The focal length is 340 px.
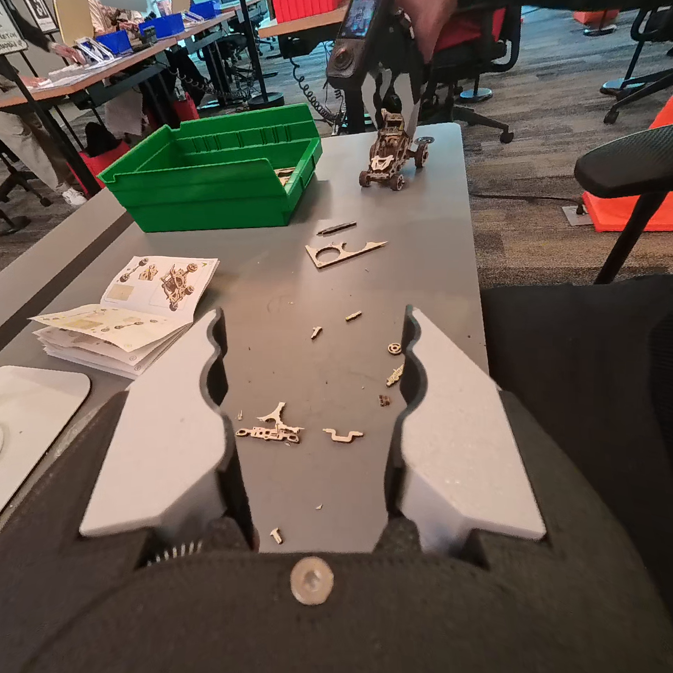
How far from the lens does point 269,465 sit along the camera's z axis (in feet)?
0.877

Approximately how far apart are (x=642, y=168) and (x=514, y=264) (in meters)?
1.186

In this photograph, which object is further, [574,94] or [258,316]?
[574,94]

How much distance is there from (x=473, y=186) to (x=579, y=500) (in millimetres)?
2080

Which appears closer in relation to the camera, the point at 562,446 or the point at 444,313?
the point at 562,446

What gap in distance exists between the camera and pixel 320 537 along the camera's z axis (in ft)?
0.750

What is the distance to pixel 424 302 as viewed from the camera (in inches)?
14.40

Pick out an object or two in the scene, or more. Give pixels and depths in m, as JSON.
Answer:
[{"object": "slotted strip", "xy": [269, 432], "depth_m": 0.284}, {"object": "dark stick", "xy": [337, 228], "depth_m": 0.481}, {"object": "brown wooden model car", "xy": [387, 157], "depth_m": 0.526}, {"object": "green bin", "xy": [216, 174], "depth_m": 0.454}, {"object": "small bracket", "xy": [342, 439], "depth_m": 0.270}, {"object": "grey table", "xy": [414, 209], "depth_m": 0.491}]

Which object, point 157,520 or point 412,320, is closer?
point 157,520

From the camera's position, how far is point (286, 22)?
142.9 centimetres

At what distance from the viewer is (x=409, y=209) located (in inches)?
19.41

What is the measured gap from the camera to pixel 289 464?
26.5 cm

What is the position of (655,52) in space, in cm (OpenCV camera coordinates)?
(233.1, -208.3, 271.9)

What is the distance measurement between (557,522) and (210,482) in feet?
0.209

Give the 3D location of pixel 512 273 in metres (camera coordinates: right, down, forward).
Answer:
(0.674, -0.242, 1.373)

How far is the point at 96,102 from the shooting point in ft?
6.272

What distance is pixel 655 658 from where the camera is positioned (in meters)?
0.047

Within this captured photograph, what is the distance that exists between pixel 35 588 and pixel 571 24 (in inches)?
215.58
